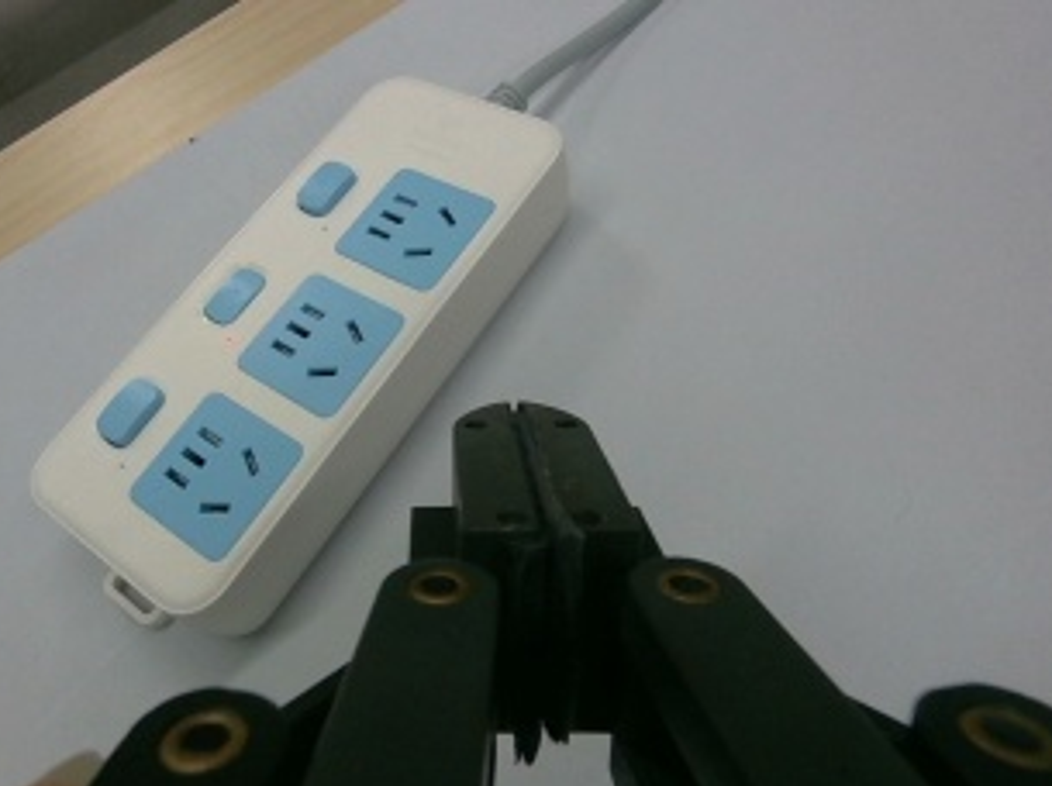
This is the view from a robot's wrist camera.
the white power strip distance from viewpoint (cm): 18.2
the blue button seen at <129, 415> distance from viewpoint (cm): 19.2
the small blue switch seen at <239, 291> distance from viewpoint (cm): 20.7
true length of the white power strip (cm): 17.5
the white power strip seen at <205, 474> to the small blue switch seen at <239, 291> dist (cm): 5.5
